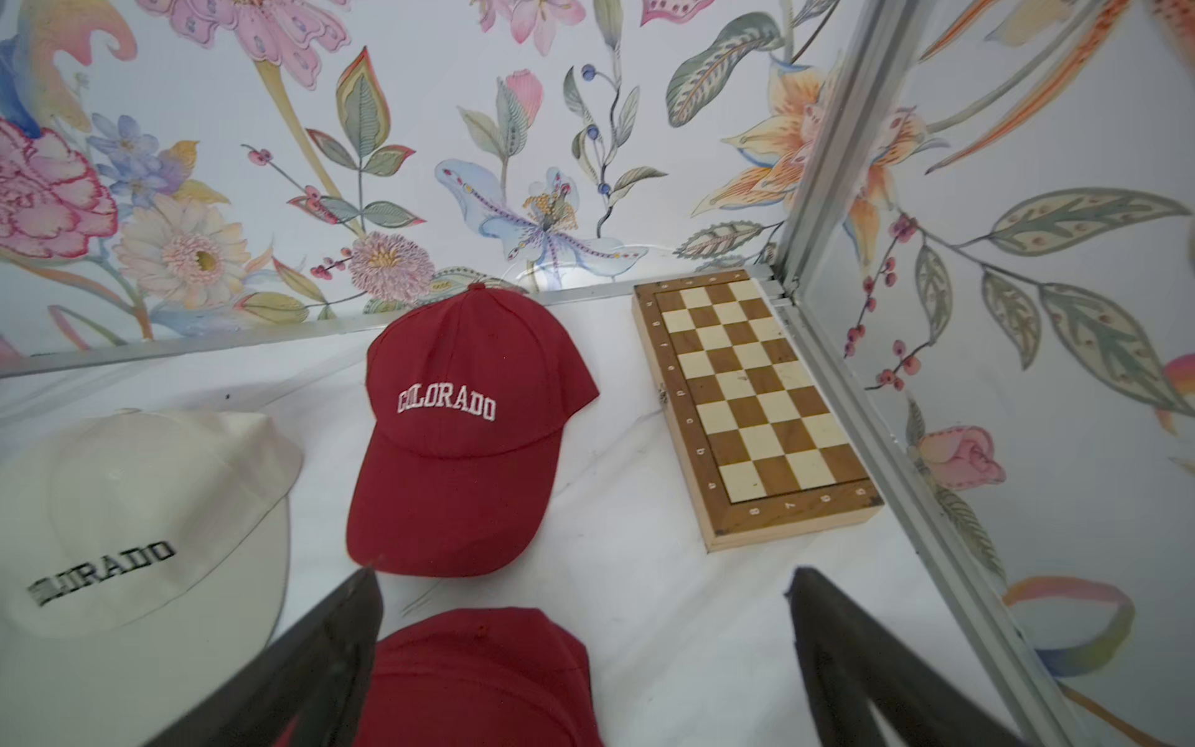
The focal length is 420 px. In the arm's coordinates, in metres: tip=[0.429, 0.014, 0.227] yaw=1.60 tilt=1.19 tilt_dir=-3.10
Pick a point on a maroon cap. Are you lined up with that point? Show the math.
Maroon cap: pixel (465, 440)
Where the gripper would land if it went straight down: (601, 698)
Gap right in the picture: about -0.098 m
Gap up in the picture: about 0.140 m
Picture right, in the arm's axes = (cos(yaw), sin(yaw)) = (cos(1.60), sin(1.60)) = (-0.029, 1.000)
Picture up, in the arm's axes = (-sin(yaw), cos(yaw)) = (-1.000, -0.029)
Move = gap right * picture right + gap up * picture up = -0.098 * (-0.029, 1.000) + 0.140 * (-1.000, -0.029) = (-0.137, -0.102) m
Target = tip + move = (0.429, 0.014) + (-0.137, -0.102) = (0.292, -0.088) m
Length of the move = sqrt((-0.137)^2 + (-0.102)^2) = 0.171 m
Lined up (within 0.02 m)? 0.171 >= 0.02, so no
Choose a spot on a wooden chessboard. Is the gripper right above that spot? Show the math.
Wooden chessboard: pixel (750, 408)
Where the gripper would land if it went straight down: (601, 698)
Gap right in the picture: about 0.124 m
Gap up in the picture: about 0.171 m
Picture right, in the arm's axes = (cos(yaw), sin(yaw)) = (cos(1.60), sin(1.60)) = (-0.029, 1.000)
Picture up, in the arm's axes = (-sin(yaw), cos(yaw)) = (-1.000, -0.029)
Move = gap right * picture right + gap up * picture up = 0.124 * (-0.029, 1.000) + 0.171 * (-1.000, -0.029) = (-0.175, 0.119) m
Target = tip + move = (0.429, 0.014) + (-0.175, 0.119) = (0.254, 0.133) m
Length of the move = sqrt((-0.175)^2 + 0.119^2) = 0.212 m
Lined up (within 0.02 m)? 0.212 >= 0.02, so no
